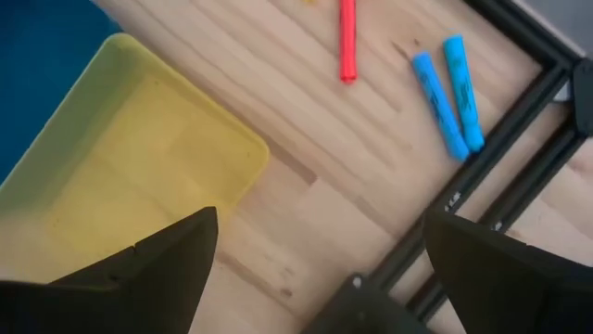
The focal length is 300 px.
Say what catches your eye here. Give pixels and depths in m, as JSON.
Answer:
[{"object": "red marker", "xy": [347, 42], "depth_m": 0.318}, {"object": "blue markers", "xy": [462, 92], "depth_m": 0.315}]

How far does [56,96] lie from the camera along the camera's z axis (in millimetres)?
341

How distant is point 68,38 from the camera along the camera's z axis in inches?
13.31

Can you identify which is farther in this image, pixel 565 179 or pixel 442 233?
pixel 565 179

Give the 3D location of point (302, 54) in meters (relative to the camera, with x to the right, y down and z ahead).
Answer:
(0.010, -0.128, 0.333)

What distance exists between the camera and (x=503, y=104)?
32.8 centimetres

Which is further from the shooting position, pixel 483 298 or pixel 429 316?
pixel 429 316

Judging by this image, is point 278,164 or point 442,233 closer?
point 442,233

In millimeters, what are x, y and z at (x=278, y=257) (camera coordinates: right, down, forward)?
(-17, 101, 345)

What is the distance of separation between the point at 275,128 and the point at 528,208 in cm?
29.9

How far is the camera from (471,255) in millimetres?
81

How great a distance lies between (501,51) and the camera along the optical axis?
32.5cm

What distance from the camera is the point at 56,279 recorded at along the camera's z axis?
1.153ft

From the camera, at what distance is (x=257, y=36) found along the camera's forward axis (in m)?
0.334

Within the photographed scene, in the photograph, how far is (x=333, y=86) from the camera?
33.4cm

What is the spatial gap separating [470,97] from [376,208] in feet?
0.502

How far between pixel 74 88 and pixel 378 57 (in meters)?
0.305

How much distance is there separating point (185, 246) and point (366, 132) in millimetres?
284
